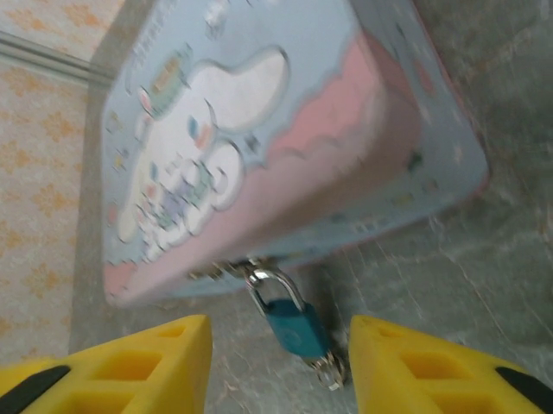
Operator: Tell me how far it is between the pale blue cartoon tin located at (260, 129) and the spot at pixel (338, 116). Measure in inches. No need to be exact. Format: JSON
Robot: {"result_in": 1}
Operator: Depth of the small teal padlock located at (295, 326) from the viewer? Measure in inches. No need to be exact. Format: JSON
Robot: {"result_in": 6}
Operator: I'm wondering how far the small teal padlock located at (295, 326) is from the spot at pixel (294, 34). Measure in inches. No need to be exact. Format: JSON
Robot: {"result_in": 4}
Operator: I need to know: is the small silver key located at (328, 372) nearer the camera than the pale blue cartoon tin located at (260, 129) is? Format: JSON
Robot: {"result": false}
